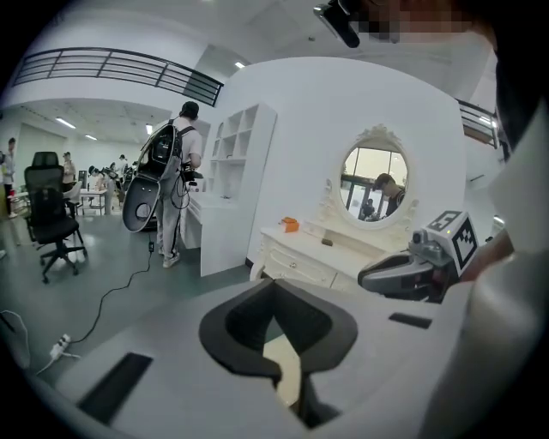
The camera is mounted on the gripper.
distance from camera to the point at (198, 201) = 1.22 m
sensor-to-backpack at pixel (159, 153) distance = 0.78 m
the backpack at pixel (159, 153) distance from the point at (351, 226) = 1.54 m
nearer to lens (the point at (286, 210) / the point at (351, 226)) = The point at (351, 226)
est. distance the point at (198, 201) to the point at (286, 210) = 0.90 m
